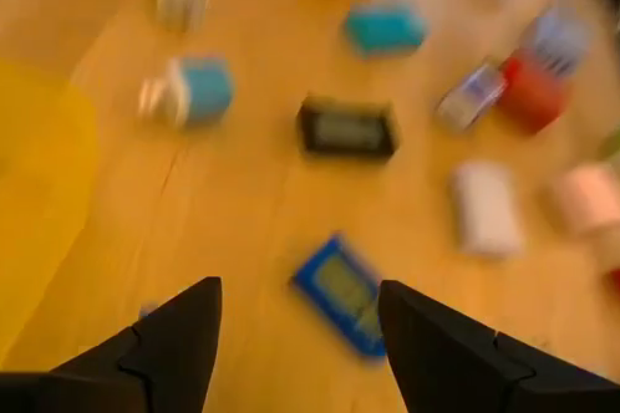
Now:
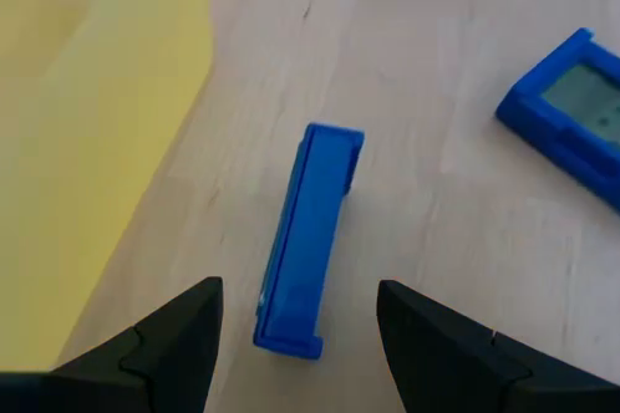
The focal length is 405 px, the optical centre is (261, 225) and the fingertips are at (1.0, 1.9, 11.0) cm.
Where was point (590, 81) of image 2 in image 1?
[341, 266]
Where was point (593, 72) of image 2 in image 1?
[342, 260]
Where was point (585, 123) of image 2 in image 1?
[337, 294]
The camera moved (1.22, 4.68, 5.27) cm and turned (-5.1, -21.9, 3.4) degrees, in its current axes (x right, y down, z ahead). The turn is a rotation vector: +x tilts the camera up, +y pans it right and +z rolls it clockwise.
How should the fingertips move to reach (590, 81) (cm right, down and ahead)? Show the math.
Same point in image 1: (341, 266)
Lens distortion: small
Without the rotation = (341, 266) rotated by (5.1, 21.9, -3.4) degrees = (526, 222)
Shift in y = 222 − 81 = 141 px
Pixels from centre = 222 − 225 = -3 px
Depth = (focal length × move down − pixels from centre × move ahead) ÷ shift = (405 × 4.68 − (-3) × 5.27) ÷ 141 = (1895.4 − (-15.81)) ÷ 141 = 1911.21 ÷ 141 = 13.6 cm
Right of the camera ≈ 11.2 cm
Down from the camera ≈ -4.9 cm
Offset = (right, down, depth) − fingertips = (11.2, -4.9, 13.6) − (1.0, 1.9, 11.0) = (10.2, -6.8, 2.6) cm
Between the fingers? no
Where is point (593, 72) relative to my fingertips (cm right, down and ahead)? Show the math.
Same point in image 1: (342, 260)
Lens distortion: small
Without the rotation = (342, 260) rotated by (5.1, 21.9, -3.4) degrees = (527, 215)
Shift in y = 215 − 72 = 143 px
Pixels from centre = 215 − 225 = -10 px
Depth = (focal length × move down − pixels from centre × move ahead) ÷ shift = (405 × 4.68 − (-10) × 5.27) ÷ 143 = (1895.4 − (-52.7)) ÷ 143 = 1948.1 ÷ 143 = 13.6 cm
Right of the camera ≈ 11.3 cm
Down from the camera ≈ -5.2 cm
Offset = (right, down, depth) − fingertips = (11.3, -5.2, 13.6) − (1.0, 1.9, 11.0) = (10.3, -7.1, 2.6) cm
Between the fingers? no
